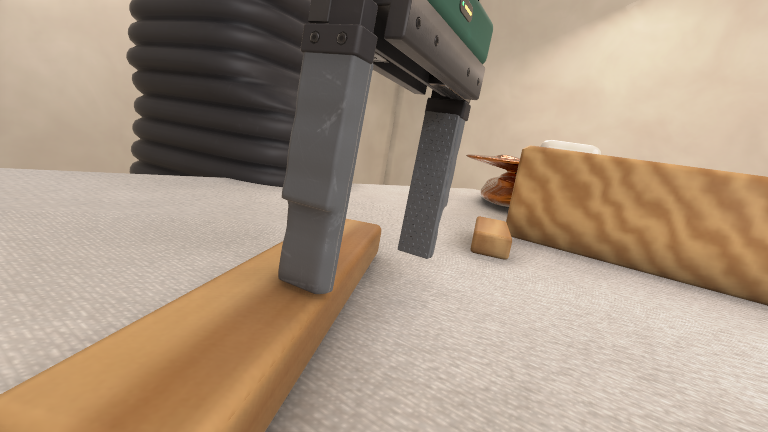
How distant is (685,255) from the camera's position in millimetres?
452

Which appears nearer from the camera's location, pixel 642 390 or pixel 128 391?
pixel 128 391

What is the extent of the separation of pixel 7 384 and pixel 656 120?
267.6 centimetres

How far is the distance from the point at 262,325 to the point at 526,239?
1.584ft

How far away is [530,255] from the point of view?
46.6 cm

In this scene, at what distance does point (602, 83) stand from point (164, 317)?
106.43 inches

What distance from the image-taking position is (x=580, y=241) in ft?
1.690

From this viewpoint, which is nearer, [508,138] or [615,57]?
[615,57]

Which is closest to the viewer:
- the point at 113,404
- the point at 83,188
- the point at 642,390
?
the point at 113,404

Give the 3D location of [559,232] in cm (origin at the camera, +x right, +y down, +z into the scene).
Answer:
(23.1, 2.2, 53.0)

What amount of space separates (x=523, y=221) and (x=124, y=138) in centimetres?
176.8

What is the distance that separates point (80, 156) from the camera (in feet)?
5.250

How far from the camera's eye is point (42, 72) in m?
1.451

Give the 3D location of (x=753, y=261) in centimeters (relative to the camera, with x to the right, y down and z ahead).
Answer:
(38.5, 4.7, 41.9)

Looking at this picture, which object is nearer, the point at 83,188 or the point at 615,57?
the point at 83,188

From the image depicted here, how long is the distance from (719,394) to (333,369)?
0.196 m

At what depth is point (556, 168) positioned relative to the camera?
0.529 meters

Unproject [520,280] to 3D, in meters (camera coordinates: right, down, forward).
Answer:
(0.120, 0.056, 0.352)

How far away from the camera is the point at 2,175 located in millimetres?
414

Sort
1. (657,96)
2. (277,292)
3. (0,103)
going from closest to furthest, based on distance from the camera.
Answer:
1. (277,292)
2. (0,103)
3. (657,96)

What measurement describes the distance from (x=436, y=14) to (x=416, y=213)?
132 millimetres

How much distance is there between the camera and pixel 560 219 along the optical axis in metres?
0.528

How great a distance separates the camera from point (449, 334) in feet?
0.719
